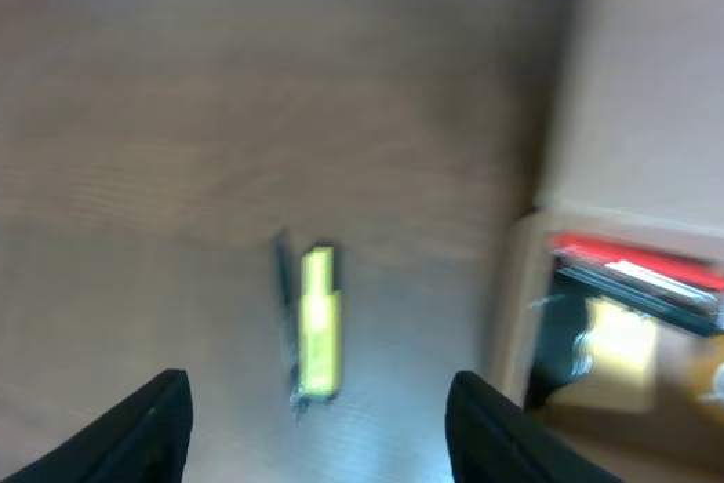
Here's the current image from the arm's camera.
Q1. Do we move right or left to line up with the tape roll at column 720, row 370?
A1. right

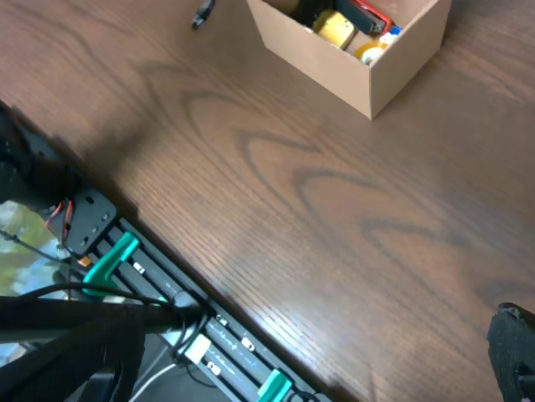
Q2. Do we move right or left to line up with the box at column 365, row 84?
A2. right

